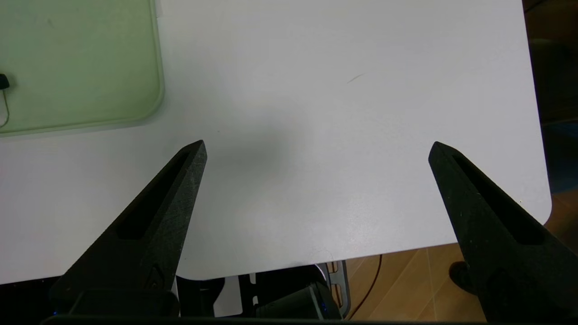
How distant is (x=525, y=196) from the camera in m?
0.32

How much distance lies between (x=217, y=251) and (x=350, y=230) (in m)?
0.14

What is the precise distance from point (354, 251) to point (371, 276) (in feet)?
3.34

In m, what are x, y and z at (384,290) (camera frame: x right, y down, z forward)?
(0.395, 0.532, 1.233)

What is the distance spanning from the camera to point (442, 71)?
322 millimetres

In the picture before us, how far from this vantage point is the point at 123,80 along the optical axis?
0.30 metres

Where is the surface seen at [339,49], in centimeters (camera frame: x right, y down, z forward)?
(5.2, -12.4, 31.6)

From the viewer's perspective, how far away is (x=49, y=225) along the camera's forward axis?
0.29 meters

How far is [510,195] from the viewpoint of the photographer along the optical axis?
1.058 ft

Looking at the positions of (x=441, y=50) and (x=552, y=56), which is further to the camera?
(x=552, y=56)

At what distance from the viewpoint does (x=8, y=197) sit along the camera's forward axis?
11.44 inches

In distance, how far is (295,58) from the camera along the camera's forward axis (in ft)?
1.02

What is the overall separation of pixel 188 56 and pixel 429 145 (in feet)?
0.90

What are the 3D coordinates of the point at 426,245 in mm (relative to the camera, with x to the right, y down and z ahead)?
(145, 87, 314)

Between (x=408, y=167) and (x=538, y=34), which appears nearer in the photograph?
(x=408, y=167)

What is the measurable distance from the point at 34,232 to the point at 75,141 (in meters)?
0.10

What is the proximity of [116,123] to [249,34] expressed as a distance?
0.17 metres

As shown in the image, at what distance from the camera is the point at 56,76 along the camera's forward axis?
0.972ft

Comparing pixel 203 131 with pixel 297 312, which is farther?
pixel 203 131

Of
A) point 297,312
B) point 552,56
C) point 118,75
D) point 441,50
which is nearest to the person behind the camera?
point 297,312

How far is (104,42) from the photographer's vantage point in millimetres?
300

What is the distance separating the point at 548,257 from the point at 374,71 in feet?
0.91

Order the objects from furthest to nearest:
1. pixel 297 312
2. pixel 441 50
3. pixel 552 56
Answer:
1. pixel 552 56
2. pixel 441 50
3. pixel 297 312
